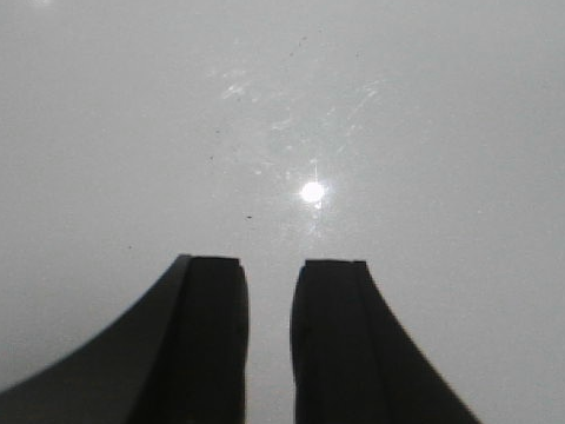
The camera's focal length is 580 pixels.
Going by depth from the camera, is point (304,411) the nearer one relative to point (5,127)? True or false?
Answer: true
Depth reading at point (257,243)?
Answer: 33.3 centimeters
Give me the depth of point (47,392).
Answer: 7.0 centimeters
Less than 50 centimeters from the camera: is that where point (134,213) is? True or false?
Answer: true
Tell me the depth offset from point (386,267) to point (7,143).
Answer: 8.4 centimeters
